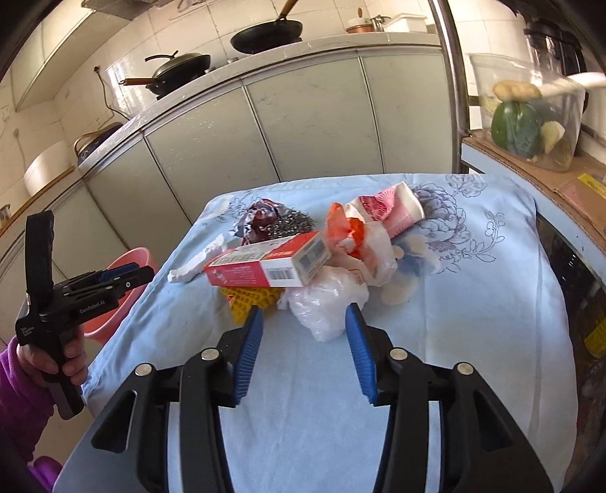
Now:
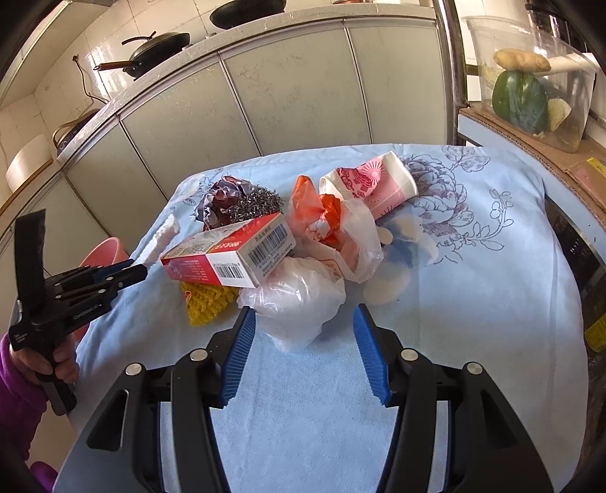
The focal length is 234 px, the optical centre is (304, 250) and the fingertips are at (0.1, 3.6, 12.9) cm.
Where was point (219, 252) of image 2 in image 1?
[274, 258]
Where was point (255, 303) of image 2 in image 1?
[301, 300]
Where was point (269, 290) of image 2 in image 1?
[312, 289]
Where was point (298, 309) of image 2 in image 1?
[335, 303]
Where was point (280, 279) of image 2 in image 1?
[321, 281]
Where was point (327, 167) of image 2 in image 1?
[348, 194]
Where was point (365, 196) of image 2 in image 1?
[381, 219]
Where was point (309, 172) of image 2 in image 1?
[333, 198]
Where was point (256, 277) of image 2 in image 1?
[304, 278]
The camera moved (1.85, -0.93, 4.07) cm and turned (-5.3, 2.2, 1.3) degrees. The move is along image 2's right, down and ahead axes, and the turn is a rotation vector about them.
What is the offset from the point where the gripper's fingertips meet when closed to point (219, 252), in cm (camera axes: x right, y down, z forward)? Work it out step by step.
Same point in image 1: (274, 258)
Lens distortion: too large to triangulate
Depth ≈ 11.9 cm
Right of the camera ≈ -4.5 cm
Down from the camera ≈ 0.1 cm
From the fingertips = (right, down, depth) − fingertips = (-4.5, 0.1, 11.9) − (0.1, 3.6, 12.9) = (-4.6, -3.5, -1.0) cm
If I closed now, would that point be between the fingertips? no
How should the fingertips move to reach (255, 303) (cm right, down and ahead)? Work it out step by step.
Same point in image 1: (301, 300)
Lens distortion: small
Without the rotation = (301, 300) rotated by (5.3, -2.2, -1.3) degrees = (293, 278)
Disparity in x = 293 − 255 = 38 px
Pixels from centre = 293 − 304 = -11 px
Depth = (focal length × move right − pixels from centre × move ahead) / disparity = (234 × 1.85 − (-11) × 4.07) / 38 = (432.9 − (-44.77)) / 38 = 477.67 / 38 = 12.6 cm
Right of the camera ≈ -2.7 cm
Down from the camera ≈ 3.0 cm
From the fingertips = (right, down, depth) − fingertips = (-2.7, 3.0, 12.6) − (0.1, 3.6, 12.9) = (-2.8, -0.6, -0.3) cm
If I closed now, would that point be between the fingertips? maybe
